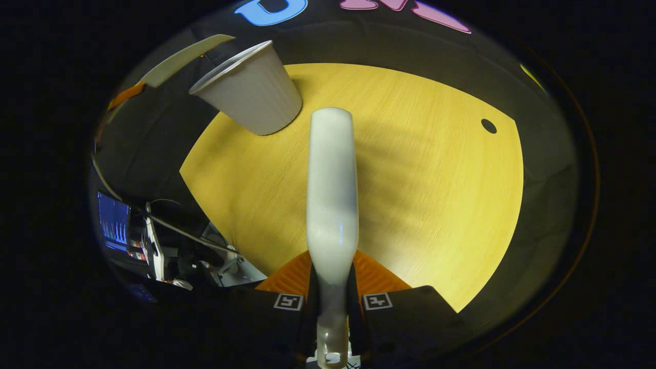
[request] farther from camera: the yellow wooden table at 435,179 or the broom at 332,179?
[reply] the yellow wooden table
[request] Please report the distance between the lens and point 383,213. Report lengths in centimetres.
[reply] 23.9 centimetres
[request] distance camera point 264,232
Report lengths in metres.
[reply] 0.279 metres
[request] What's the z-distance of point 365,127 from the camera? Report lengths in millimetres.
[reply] 266 millimetres
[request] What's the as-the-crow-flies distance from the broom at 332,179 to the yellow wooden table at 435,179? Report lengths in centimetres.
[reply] 21.6 centimetres
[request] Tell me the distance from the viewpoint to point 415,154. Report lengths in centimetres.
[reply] 23.9 centimetres
